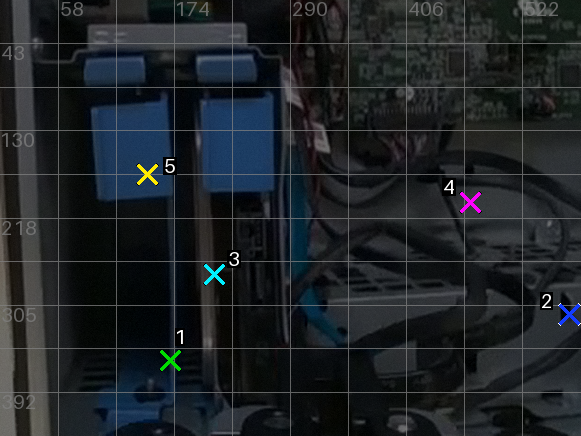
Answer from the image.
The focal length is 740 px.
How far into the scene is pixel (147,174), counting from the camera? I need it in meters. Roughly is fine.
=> 0.20 metres.
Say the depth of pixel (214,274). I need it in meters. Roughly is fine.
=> 0.22 metres.
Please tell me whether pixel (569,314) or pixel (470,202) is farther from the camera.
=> Pixel (470,202).
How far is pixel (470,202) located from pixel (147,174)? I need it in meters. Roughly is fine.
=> 0.22 metres.
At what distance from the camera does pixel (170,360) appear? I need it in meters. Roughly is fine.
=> 0.27 metres.
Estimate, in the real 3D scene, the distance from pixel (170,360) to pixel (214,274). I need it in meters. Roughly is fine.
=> 0.07 metres.
